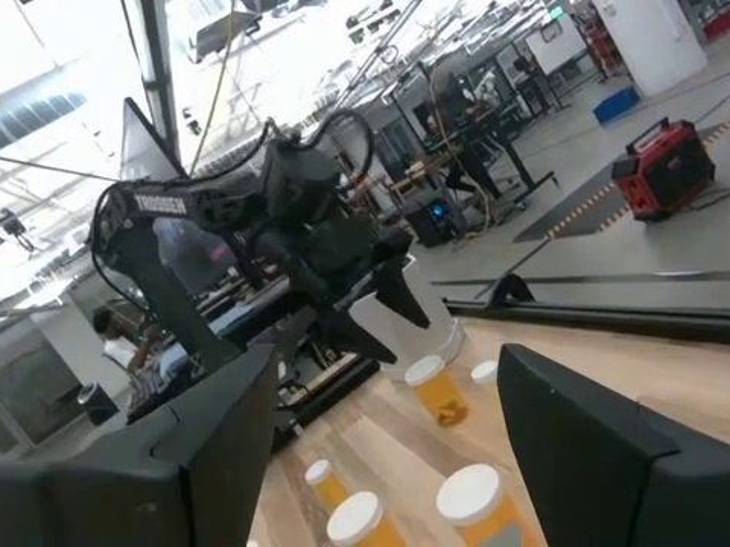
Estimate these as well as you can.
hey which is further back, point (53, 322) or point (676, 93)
point (676, 93)
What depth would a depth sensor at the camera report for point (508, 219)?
about 16.2 feet
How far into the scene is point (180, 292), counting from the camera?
about 2.3 feet
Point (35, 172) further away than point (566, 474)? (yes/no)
yes
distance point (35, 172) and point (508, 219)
about 14.4 feet
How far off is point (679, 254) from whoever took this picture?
about 8.2 feet
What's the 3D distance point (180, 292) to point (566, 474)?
about 2.3 feet
